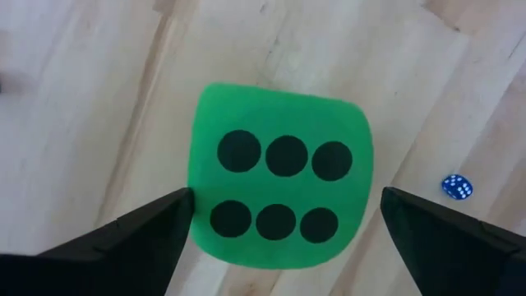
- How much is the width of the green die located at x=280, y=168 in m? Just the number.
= 0.071
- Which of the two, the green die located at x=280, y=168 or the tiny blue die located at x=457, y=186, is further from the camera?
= tiny blue die
